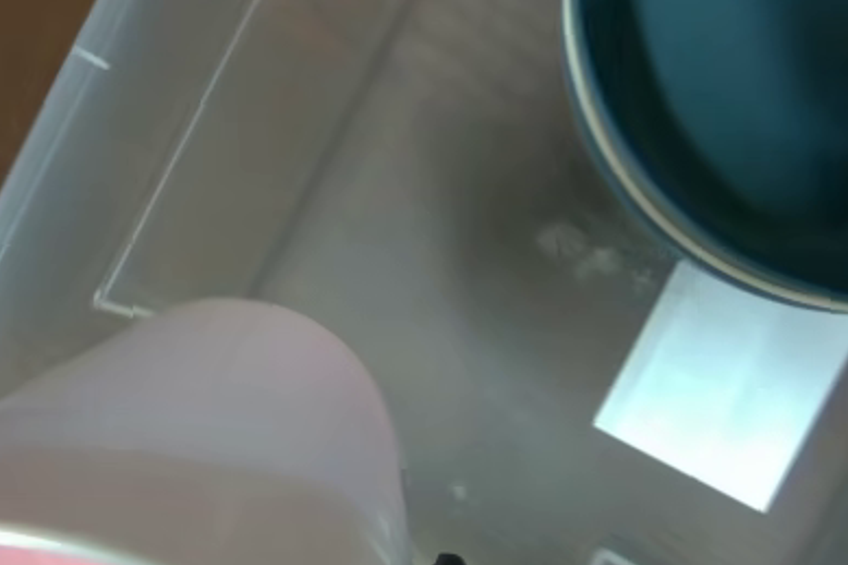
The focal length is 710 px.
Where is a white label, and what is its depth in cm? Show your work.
Location: (729, 402)
Opposite edges: (643, 325), (816, 418)
Span in pixels = √((816 - 643)² + (418 - 325)²) = 196 px
Actual span ≈ 7.2 cm
Distance = focal length × actual span / span in pixels = 710 × 7.2 / 196 = 26.1 cm
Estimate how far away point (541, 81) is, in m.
0.271
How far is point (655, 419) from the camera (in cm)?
26.8
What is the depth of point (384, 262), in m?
0.279
